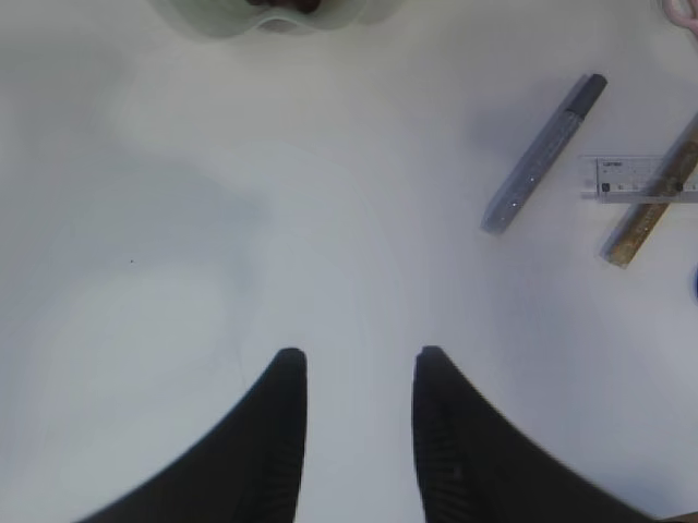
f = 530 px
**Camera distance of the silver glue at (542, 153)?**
About 35.7 cm.

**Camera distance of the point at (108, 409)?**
About 33.4 cm.

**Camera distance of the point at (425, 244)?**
About 35.5 cm.

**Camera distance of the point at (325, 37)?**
About 36.4 cm.

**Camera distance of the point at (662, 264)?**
About 36.5 cm.

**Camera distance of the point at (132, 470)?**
About 33.2 cm.

